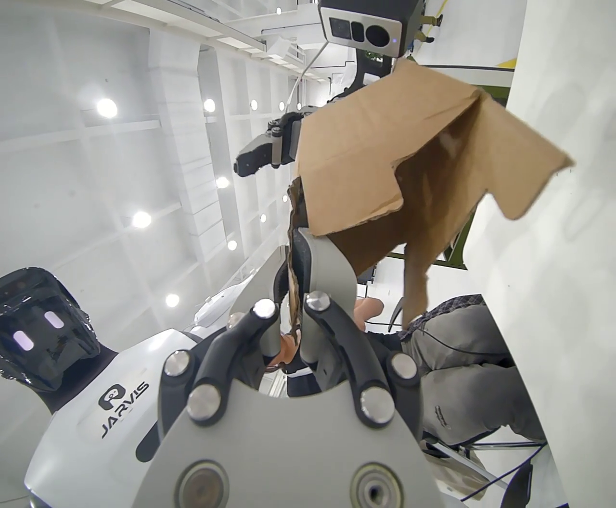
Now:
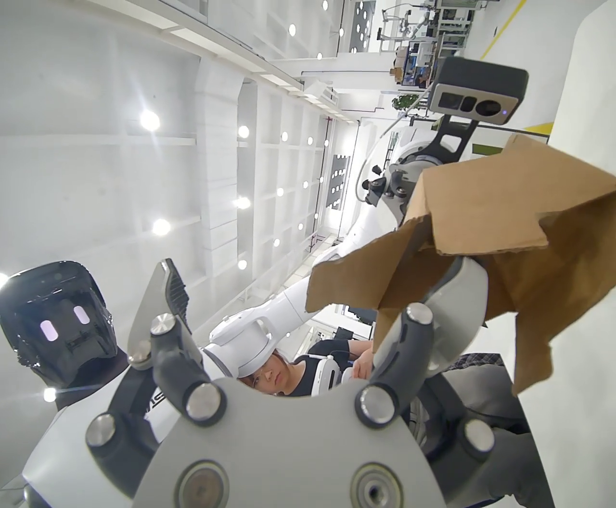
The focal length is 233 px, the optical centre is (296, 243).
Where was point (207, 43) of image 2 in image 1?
[153, 12]
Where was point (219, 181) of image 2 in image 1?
[193, 163]
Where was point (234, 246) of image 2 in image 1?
[221, 228]
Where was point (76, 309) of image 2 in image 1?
[47, 314]
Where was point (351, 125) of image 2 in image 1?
[322, 83]
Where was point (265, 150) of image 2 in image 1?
[236, 122]
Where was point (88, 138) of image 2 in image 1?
[45, 137]
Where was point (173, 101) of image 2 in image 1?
[127, 82]
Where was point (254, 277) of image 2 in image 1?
[247, 256]
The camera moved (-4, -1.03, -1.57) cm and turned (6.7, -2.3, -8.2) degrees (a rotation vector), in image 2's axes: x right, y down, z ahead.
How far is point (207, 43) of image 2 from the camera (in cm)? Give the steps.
Same point in image 1: (153, 12)
Lens distortion: too large to triangulate
Depth by eye ≈ 374.1 cm
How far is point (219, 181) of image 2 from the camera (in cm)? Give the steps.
Same point in image 1: (193, 163)
Lens distortion: small
Corrected for the turn = (193, 163) rotated by (-6.7, 2.3, 8.2) degrees = (217, 181)
Disparity in x = 217 − 219 = -2 px, too small to triangulate
Depth by eye ≈ 467.9 cm
